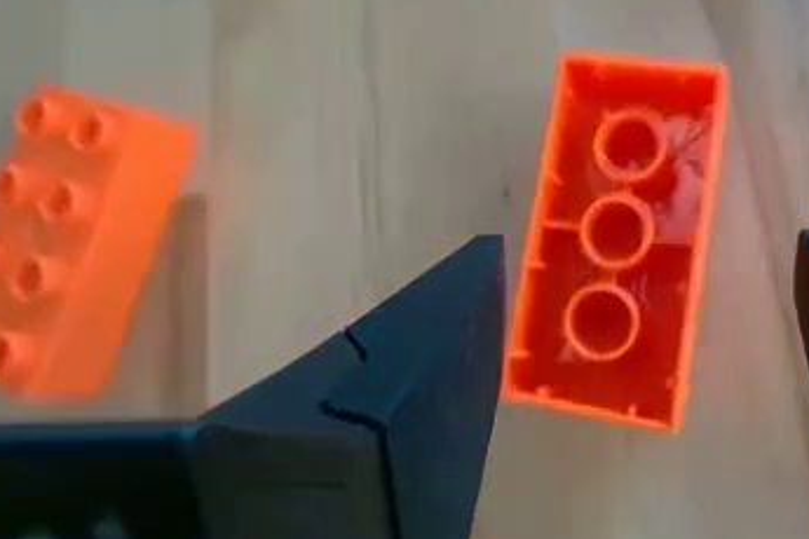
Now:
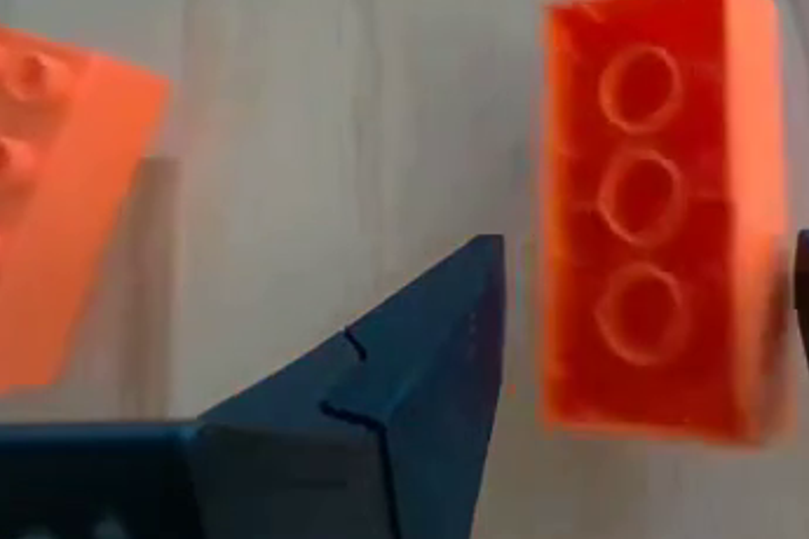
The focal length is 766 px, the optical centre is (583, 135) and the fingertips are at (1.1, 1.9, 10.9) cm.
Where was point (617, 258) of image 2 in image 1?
[590, 277]
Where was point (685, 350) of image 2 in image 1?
[633, 350]
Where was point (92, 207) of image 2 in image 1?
[136, 239]
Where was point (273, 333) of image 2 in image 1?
[292, 344]
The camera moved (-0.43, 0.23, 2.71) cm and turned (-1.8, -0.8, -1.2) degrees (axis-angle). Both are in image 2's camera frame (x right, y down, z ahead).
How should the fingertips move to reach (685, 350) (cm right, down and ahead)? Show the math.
In image 1: (633, 350)
Lens distortion: small
Without the rotation = (633, 350) rotated by (1.8, 0.8, 1.2) degrees = (639, 326)
Disparity in x = 639 - 685 = -46 px
Pixels from centre = 639 - 583 = 56 px
Depth = (focal length × move right - pixels from centre × move ahead) / disparity = (766 × (-0.43) - 56 × 2.71) / (-46) = (-329.38 - 151.76) / (-46) = -481.14 / (-46) = 10.5 cm
Right of the camera = (x - centre x) × depth / focal length = (685 - 583) × 10.5 / 766 = 1.4 cm
Down from the camera = (y - centre y) × depth / focal length = (350 - 135) × 10.5 / 766 = 2.9 cm
From the fingertips = (right, down, depth) - fingertips = (1.4, 2.9, 10.5) - (1.1, 1.9, 10.9) = (0.3, 1.0, -0.4) cm
Is that point where the fingertips would close? yes
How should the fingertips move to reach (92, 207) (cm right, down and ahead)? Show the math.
In image 1: (136, 239)
Lens distortion: small
Without the rotation = (136, 239) rotated by (1.8, 0.8, 1.2) degrees = (150, 205)
Disparity in x = 150 - 92 = 58 px
Pixels from centre = 150 - 583 = -433 px
Depth = (focal length × move right - pixels from centre × move ahead) / disparity = (766 × (-0.43) - (-433) × 2.71) / 58 = (-329.38 - (-1173.43)) / 58 = 844.05 / 58 = 14.6 cm
Right of the camera = (x - centre x) × depth / focal length = (92 - 583) × 14.6 / 766 = -9.4 cm
Down from the camera = (y - centre y) × depth / focal length = (207 - 135) × 14.6 / 766 = 1.4 cm
From the fingertips = (right, down, depth) - fingertips = (-9.4, 1.4, 14.6) - (1.1, 1.9, 10.9) = (-10.5, -0.5, 3.7) cm
Is that point where the fingertips would close? no
